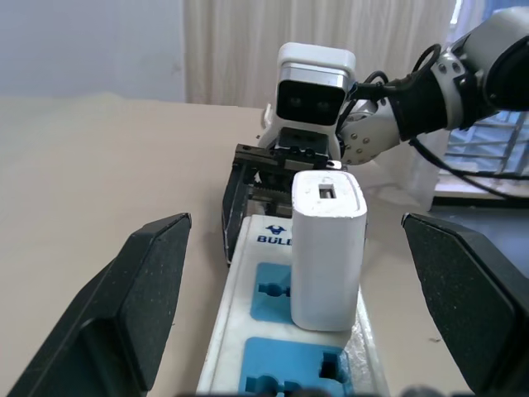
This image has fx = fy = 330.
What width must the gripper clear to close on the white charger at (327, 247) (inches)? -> 1.0 inches
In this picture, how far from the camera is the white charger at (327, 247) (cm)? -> 11.1 centimeters
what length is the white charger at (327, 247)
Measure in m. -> 0.063 meters
